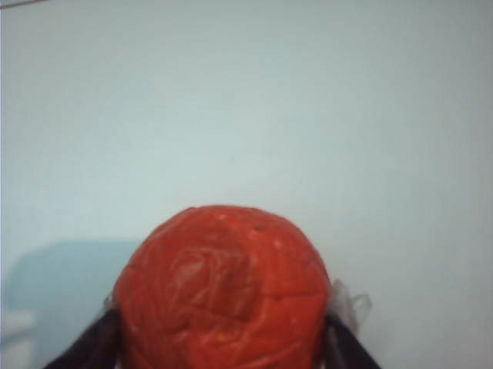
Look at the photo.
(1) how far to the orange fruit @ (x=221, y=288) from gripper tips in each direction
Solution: 0.2 cm right, 1.9 cm up, 0.5 cm back
